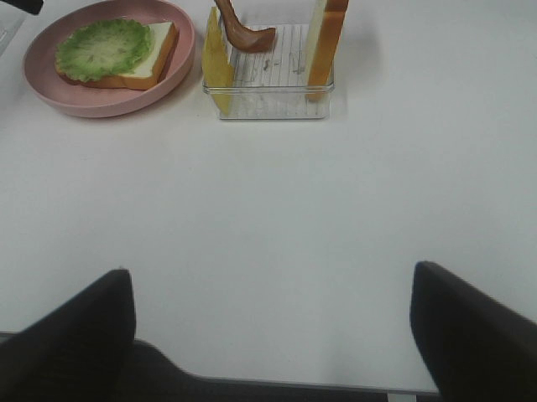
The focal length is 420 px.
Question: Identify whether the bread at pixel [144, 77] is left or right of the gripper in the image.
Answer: Looks like left.

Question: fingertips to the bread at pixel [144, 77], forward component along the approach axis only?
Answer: Roughly 381 millimetres.

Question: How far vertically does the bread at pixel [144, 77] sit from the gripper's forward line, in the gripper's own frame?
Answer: Jog 17 millimetres up.

